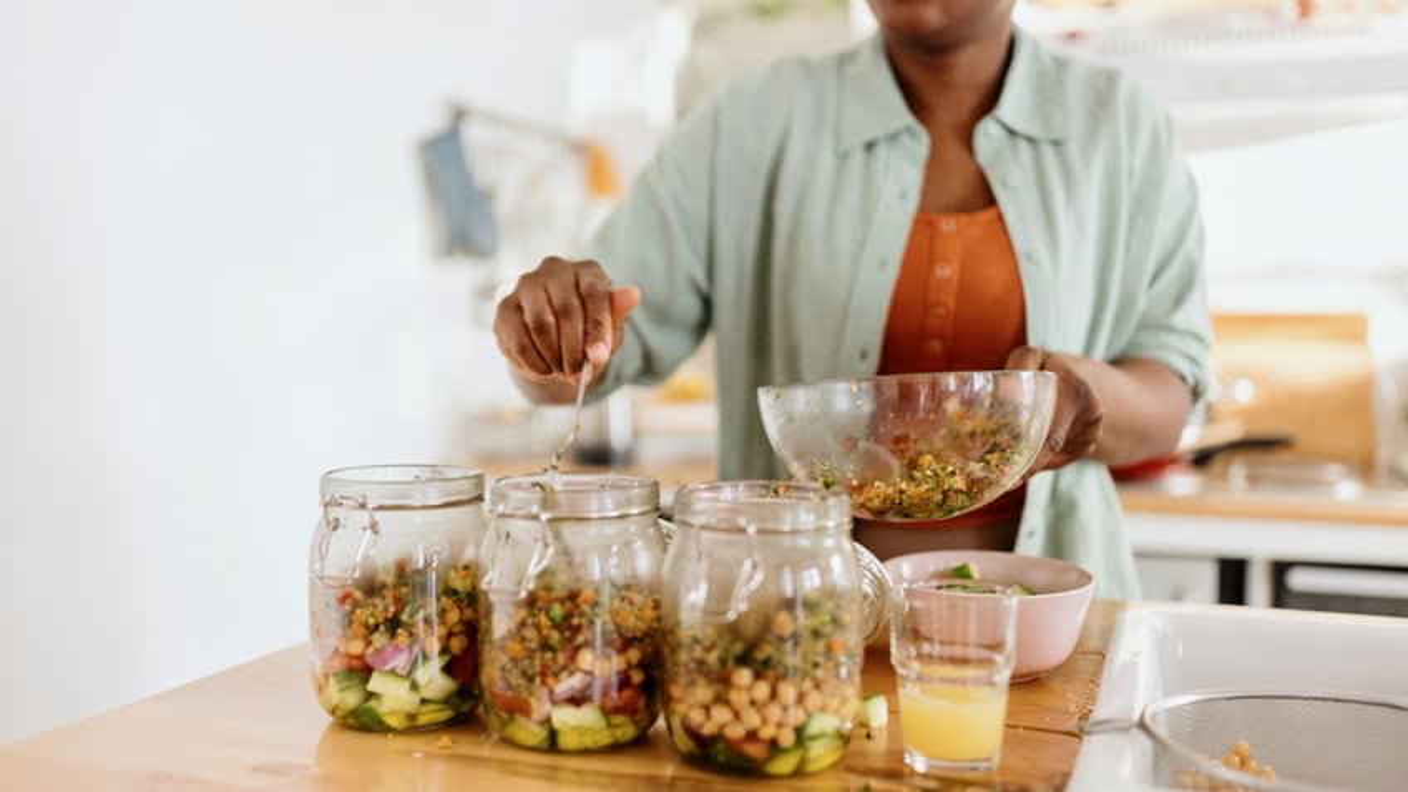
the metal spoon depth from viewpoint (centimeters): 116.7
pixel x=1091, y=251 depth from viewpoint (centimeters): 165.4
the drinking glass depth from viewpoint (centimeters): 105.3
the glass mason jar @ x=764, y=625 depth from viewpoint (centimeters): 103.3
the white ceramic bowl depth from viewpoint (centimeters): 120.1
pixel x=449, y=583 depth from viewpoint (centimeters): 114.5
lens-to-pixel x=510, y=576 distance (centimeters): 108.8
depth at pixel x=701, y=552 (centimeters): 106.0
